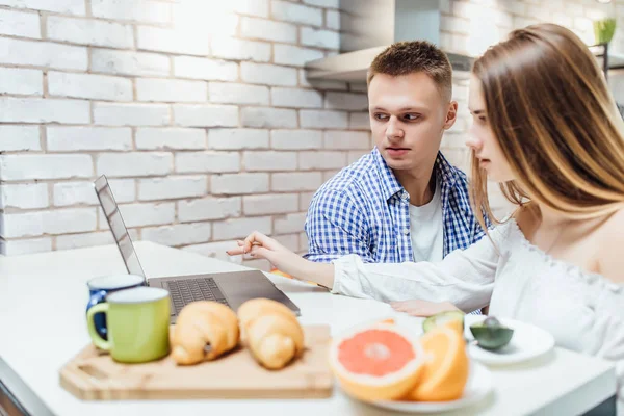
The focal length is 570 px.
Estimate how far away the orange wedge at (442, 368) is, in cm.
65.5
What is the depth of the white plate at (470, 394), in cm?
65.5
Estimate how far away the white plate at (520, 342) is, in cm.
84.7
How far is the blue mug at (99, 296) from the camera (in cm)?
89.9
